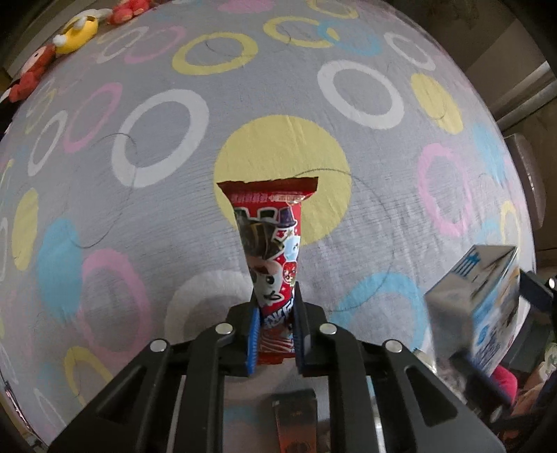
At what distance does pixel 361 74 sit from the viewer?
0.605ft

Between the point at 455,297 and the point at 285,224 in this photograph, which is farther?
the point at 455,297

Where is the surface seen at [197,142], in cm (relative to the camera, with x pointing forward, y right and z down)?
(16.0, -6.6, -7.7)

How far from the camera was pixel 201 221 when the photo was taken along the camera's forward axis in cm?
15.3

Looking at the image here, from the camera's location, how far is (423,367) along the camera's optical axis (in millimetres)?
51

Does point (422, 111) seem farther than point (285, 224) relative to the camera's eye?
Yes

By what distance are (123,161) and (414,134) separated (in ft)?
0.971

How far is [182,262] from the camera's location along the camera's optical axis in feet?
0.485

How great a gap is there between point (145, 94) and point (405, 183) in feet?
0.927

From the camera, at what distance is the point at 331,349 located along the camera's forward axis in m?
0.070

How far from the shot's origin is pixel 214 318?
0.145 m

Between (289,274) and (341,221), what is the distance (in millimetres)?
87

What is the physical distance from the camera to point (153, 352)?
2.41 inches

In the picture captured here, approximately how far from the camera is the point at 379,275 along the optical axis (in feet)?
0.516

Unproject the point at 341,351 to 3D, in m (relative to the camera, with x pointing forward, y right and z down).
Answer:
(0.065, 0.023, 0.041)

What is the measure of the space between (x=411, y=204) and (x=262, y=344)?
16.9 centimetres

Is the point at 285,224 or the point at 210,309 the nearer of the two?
the point at 285,224

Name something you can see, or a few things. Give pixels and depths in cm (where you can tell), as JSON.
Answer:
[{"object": "red snack wrapper", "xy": [272, 237], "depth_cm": 8.3}, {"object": "grey ring-patterned sheet", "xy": [156, 216]}, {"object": "box", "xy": [296, 418], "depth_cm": 12.2}, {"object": "carton", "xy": [477, 307]}]
